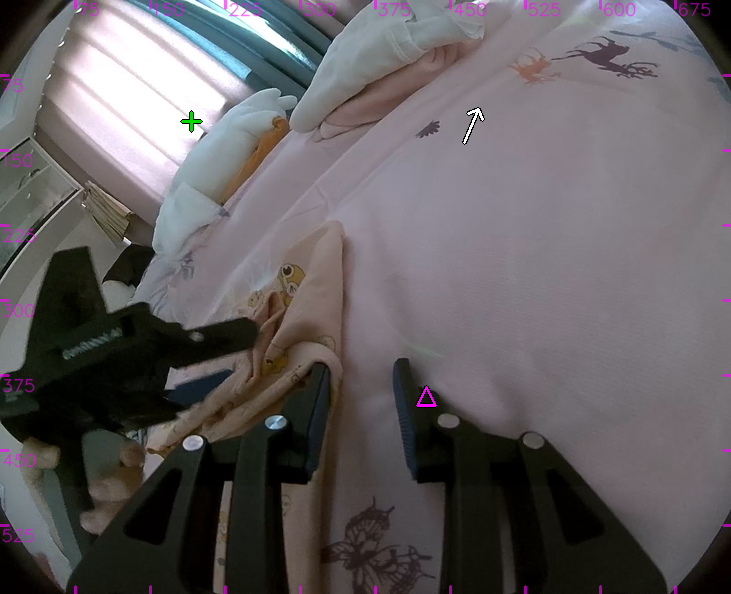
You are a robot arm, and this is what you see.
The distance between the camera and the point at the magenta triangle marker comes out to 0.088 m.
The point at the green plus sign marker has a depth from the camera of 0.913 m.
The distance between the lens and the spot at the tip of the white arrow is 0.163 m.
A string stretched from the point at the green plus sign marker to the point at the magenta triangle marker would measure 1.448 m.
